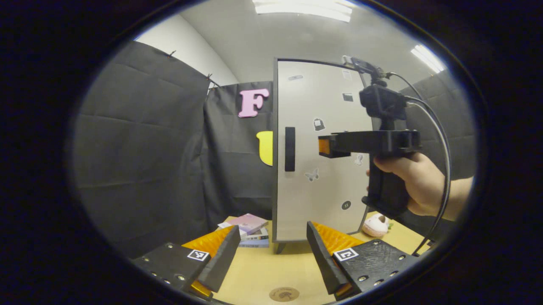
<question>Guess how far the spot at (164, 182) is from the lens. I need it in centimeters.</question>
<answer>About 73.5cm</answer>
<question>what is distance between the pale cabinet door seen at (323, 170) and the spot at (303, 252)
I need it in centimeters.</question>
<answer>About 51.1cm</answer>
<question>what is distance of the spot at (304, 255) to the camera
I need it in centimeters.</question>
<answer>About 48.1cm</answer>
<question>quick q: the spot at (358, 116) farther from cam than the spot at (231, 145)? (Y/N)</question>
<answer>N</answer>
